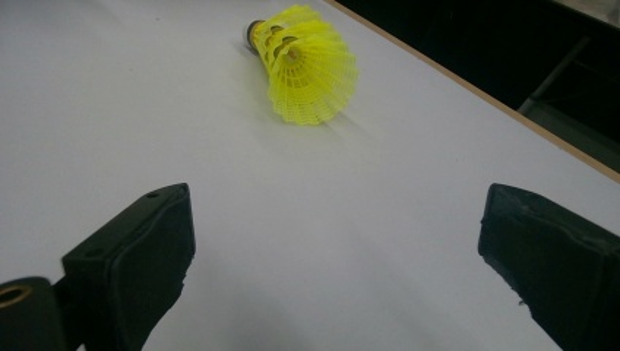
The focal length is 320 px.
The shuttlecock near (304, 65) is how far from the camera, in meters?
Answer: Looks like 0.237 meters.
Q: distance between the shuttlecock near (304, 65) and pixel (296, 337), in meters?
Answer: 0.184 meters
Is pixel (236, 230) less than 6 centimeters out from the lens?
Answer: no
